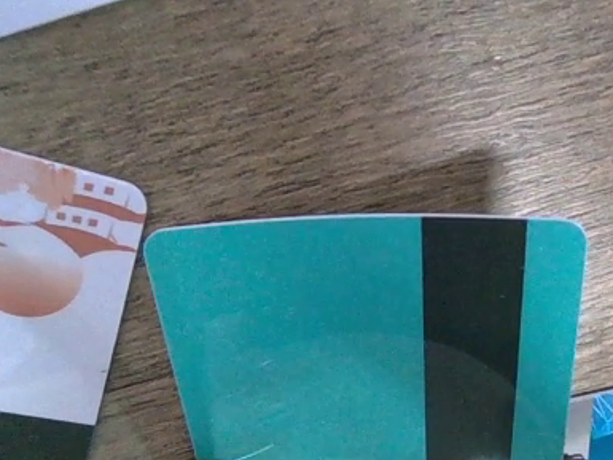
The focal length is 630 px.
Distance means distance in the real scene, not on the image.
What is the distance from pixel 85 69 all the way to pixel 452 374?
0.06m

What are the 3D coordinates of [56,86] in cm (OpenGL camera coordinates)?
(-2.7, 1.5, -7.2)

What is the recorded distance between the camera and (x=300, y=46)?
0.07 meters

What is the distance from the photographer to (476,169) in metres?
0.08

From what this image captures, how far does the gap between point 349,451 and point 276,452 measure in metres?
0.01

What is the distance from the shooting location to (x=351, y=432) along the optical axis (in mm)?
88

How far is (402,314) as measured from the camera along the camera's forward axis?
80 mm

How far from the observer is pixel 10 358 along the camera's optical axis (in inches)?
3.30

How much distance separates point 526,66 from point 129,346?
6.2cm

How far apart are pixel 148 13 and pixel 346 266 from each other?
0.117 feet

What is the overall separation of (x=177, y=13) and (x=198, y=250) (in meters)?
0.03

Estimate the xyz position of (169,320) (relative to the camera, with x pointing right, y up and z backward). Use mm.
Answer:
(-17, -12, -82)

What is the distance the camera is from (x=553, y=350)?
8.1 centimetres

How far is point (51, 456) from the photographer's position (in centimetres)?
9.0

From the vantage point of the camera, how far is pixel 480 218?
7.4 centimetres

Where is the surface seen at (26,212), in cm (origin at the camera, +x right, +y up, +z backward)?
(-3.2, 0.2, -7.6)

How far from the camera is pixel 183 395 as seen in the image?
0.09 meters

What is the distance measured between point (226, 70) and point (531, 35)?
0.118 ft
